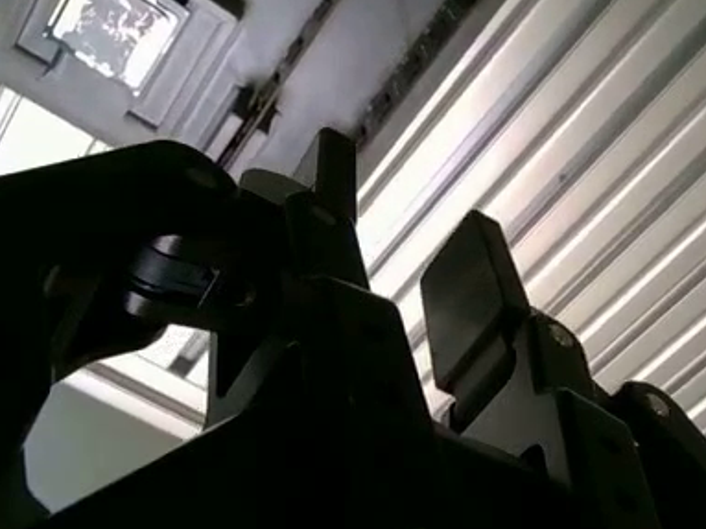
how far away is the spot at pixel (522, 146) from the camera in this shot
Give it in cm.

About 28.3 cm.

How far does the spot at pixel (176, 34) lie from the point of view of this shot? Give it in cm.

About 24.5 cm.

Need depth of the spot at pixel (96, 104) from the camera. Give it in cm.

About 26.5 cm.

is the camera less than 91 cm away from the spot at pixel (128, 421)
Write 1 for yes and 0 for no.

1

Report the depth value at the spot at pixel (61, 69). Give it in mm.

About 258 mm.

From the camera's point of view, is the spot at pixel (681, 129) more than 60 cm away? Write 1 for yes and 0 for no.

0

